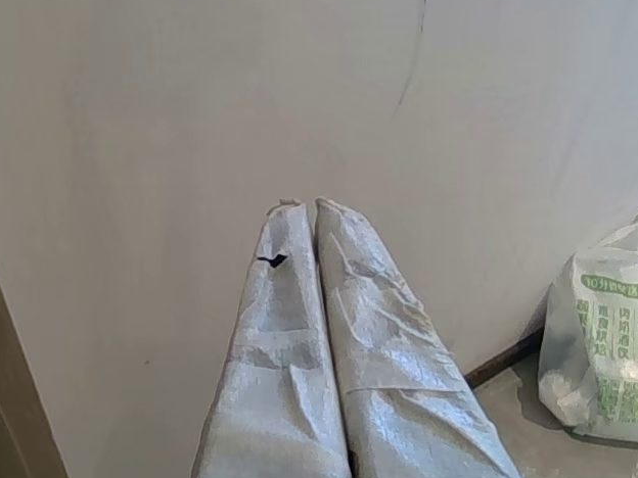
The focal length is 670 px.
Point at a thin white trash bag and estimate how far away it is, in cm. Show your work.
Position in the image: (623, 354)
Opposite edges: (626, 227), (626, 440)
Size in pixels = 440 − 227 = 213 px
Real size ≈ 32.5 cm
Distance = focal length × real size ÷ size in pixels = 670 × 32.5 ÷ 213 = 102.2 cm
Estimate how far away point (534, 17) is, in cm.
58.4
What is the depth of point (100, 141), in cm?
41.8
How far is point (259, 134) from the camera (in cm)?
48.9
